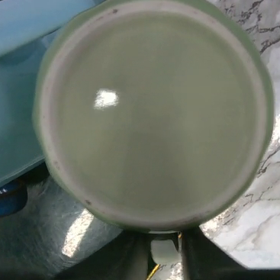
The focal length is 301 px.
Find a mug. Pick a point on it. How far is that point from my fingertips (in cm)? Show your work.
Where the fingertips would meet: at (164, 219), depth: about 14.9 cm
Mug: at (153, 110), depth: about 10.3 cm
Ahead = object depth - fingertip depth = 10.3 - 14.9 = -4.6 cm
Right of the fingertips: about -0.2 cm
Down from the fingertips: about -4.4 cm
Total distance = sqrt(ahead^2 + right^2 + down^2) = sqrt((-4.6)^2 + (-0.2)^2 + (-4.4)^2) = 6.4 cm
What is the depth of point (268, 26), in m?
0.171
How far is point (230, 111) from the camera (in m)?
0.105
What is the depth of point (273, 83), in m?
0.181
